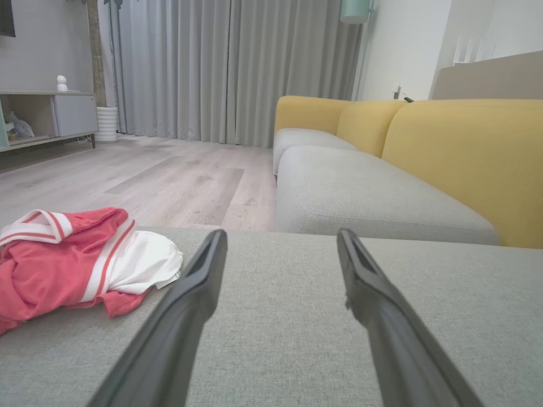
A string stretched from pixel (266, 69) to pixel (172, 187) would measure 2.34 m.
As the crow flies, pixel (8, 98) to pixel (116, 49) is 1.67 m.
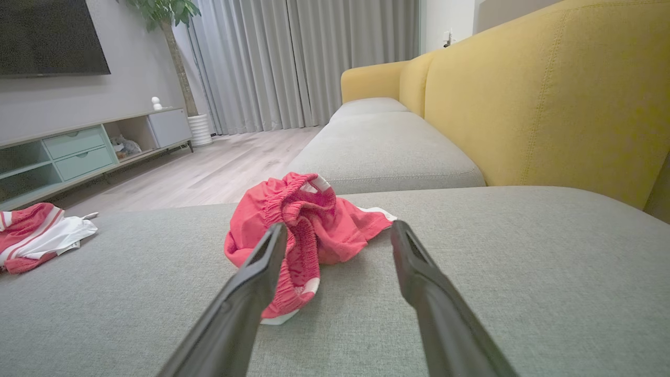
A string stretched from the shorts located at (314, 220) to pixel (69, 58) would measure 2.90 m.
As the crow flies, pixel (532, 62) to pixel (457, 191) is 0.32 m.
